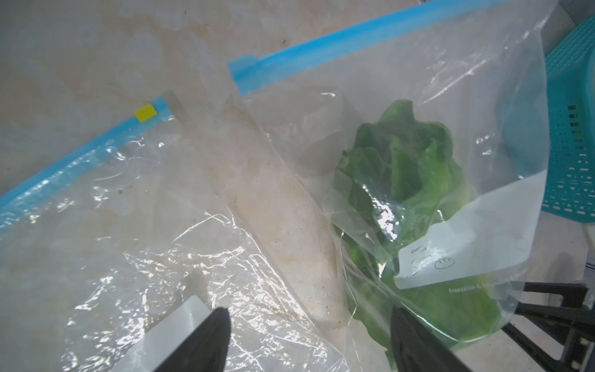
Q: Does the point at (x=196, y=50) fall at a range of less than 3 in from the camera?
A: nope
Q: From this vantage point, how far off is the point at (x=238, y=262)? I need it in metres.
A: 0.20 m
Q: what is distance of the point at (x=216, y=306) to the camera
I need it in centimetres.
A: 20 cm
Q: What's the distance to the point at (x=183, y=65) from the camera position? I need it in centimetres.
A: 17 cm
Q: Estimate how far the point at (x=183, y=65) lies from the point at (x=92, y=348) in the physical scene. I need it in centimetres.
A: 22 cm
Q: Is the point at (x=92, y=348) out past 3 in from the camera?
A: yep
